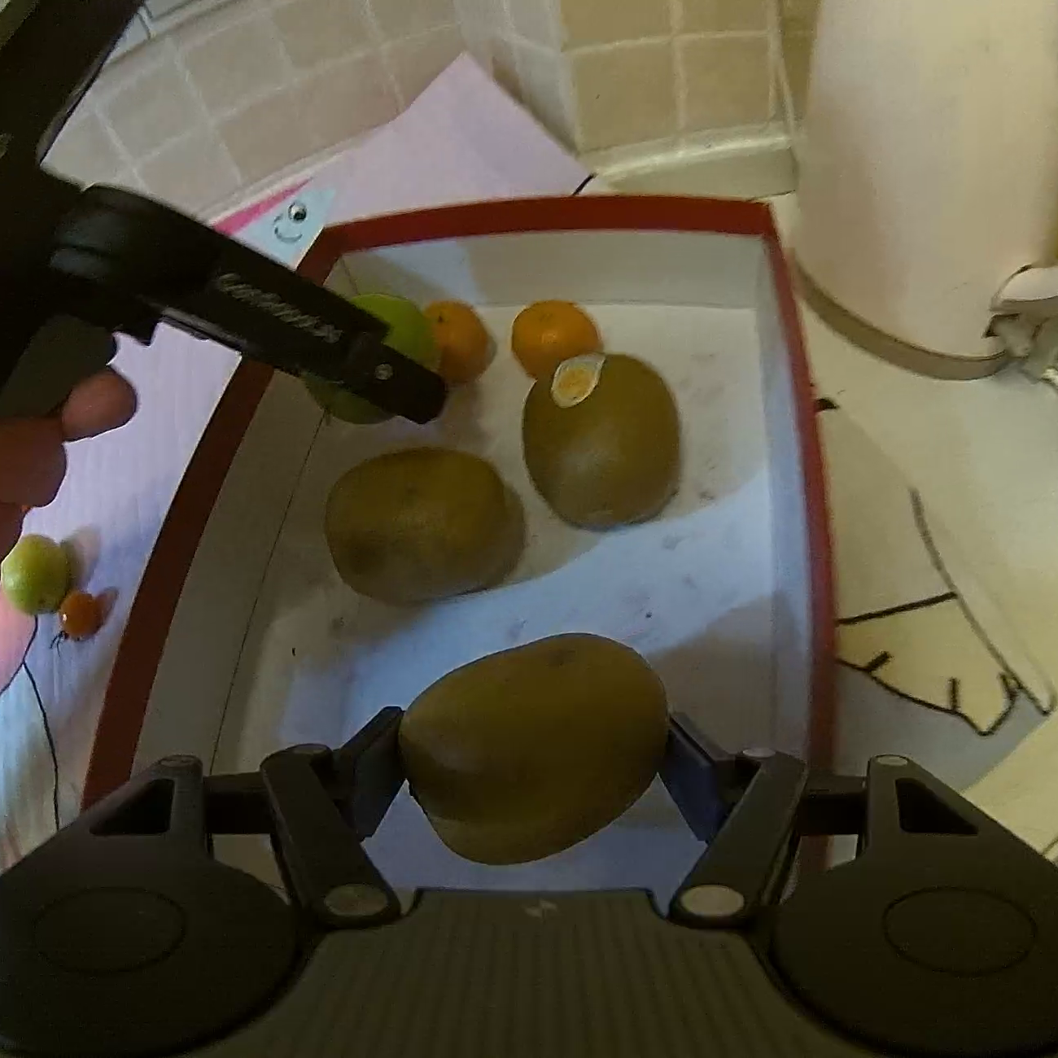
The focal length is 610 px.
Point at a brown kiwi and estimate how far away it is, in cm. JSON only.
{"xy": [535, 745], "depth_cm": 11.0}
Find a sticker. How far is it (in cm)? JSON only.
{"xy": [577, 382], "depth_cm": 20.3}
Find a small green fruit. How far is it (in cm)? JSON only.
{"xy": [37, 574], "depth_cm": 25.4}
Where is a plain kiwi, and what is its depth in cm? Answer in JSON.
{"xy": [421, 526], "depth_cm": 19.5}
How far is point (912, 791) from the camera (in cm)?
7.4
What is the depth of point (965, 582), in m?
0.19
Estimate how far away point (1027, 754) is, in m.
0.18
